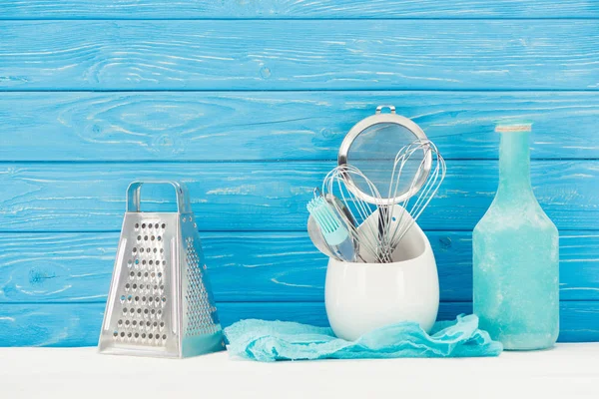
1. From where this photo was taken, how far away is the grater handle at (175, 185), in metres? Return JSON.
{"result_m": 1.270}
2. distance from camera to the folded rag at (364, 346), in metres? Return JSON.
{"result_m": 1.210}
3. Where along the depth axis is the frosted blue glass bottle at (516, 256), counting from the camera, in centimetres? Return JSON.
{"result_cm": 123.6}
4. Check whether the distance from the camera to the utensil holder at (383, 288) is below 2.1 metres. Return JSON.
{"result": true}
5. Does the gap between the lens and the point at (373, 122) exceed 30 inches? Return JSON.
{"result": true}
